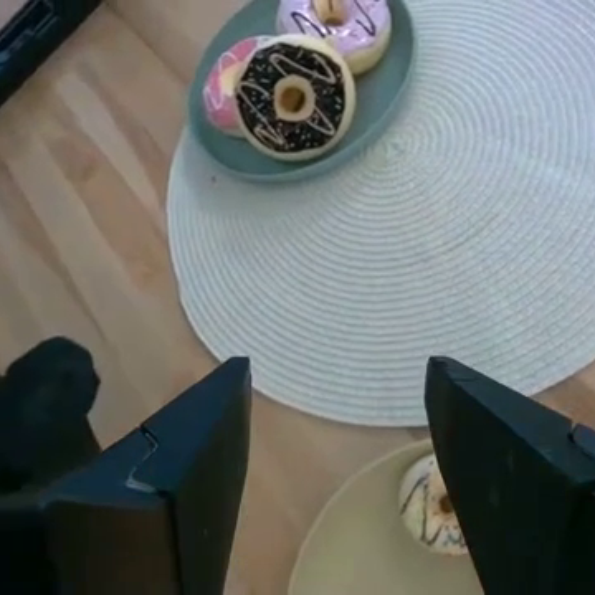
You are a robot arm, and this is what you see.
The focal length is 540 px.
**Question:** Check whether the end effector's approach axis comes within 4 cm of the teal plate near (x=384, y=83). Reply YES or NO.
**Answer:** NO

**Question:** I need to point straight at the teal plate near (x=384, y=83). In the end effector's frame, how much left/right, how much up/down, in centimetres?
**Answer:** To line the gripper up with the teal plate near (x=384, y=83) in its own frame, it should move 5.0 cm to the right and 6.3 cm up.

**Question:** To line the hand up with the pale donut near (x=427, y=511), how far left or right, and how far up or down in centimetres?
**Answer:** You'd go 5.3 cm to the right and 13.9 cm down.

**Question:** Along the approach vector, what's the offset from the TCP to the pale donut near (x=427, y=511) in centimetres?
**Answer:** Something like 11.6 cm.

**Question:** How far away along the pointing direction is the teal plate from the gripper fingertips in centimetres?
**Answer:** That'd be 31.5 cm.

